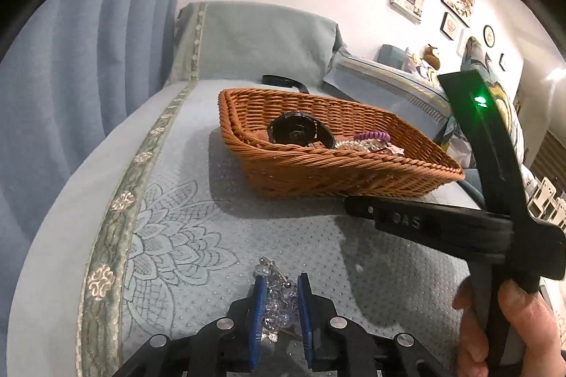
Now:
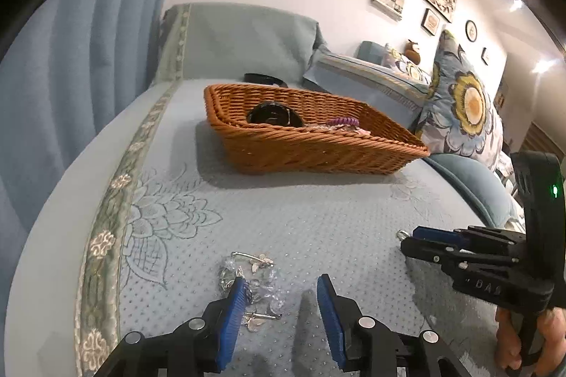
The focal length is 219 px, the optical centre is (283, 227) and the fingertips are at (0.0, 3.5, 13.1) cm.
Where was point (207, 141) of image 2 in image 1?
[222, 155]
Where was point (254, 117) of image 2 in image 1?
[276, 130]
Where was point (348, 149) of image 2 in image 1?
[384, 174]
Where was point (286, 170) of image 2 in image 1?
[312, 194]
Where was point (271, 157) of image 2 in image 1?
[296, 182]
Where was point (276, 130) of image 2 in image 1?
[306, 153]
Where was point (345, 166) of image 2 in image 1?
[377, 190]
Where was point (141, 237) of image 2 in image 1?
[144, 279]
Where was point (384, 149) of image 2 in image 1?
[422, 174]
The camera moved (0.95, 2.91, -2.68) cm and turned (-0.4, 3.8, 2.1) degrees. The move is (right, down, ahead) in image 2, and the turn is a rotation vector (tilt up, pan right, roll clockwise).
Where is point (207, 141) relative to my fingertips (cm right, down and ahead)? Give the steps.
Match in image 1: (222, 155)
Lens distortion: too large to triangulate
Depth ≈ 25.8 cm
Right of the camera ≈ -9.9 cm
Down from the camera ≈ -11.2 cm
From the fingertips = (right, down, depth) - fingertips = (-9.9, -11.2, 25.8) - (0.0, 3.5, 13.1) = (-9.9, -14.7, 12.7) cm
Would the fingertips close on that exact spot? no
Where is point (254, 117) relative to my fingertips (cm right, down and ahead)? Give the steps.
Match in image 1: (276, 130)
Lens distortion: too large to triangulate
Depth ≈ 22.2 cm
Right of the camera ≈ -3.2 cm
Down from the camera ≈ -12.3 cm
From the fingertips = (right, down, depth) - fingertips = (-3.2, -12.3, 22.2) - (0.0, 3.5, 13.1) = (-3.2, -15.8, 9.1) cm
Would the fingertips close on that exact spot? no
